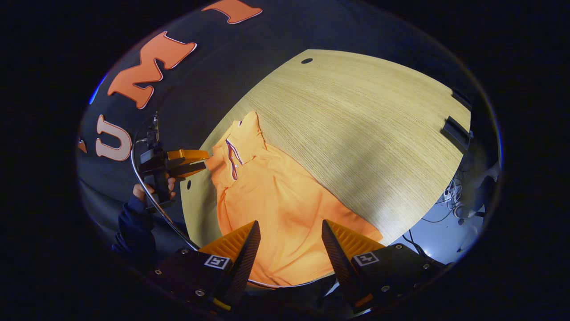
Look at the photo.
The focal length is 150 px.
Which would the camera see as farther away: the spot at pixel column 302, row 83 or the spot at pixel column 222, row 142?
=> spot at pixel column 222, row 142
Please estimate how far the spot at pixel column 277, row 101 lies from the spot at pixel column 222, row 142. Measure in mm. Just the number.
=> 270
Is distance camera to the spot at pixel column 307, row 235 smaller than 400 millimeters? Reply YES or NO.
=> YES
